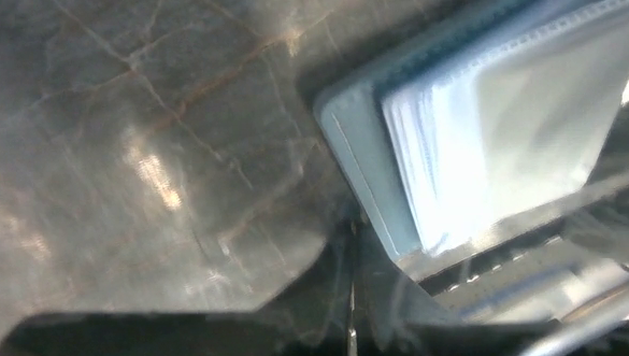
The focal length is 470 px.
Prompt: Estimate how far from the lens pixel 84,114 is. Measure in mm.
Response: Approx. 80mm.

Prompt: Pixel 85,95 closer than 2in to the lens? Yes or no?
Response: No.

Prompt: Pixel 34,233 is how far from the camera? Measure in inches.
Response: Approx. 3.9in.

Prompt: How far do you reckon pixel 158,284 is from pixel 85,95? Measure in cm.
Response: Approx. 7.1cm.

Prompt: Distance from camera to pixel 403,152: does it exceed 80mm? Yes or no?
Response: Yes.

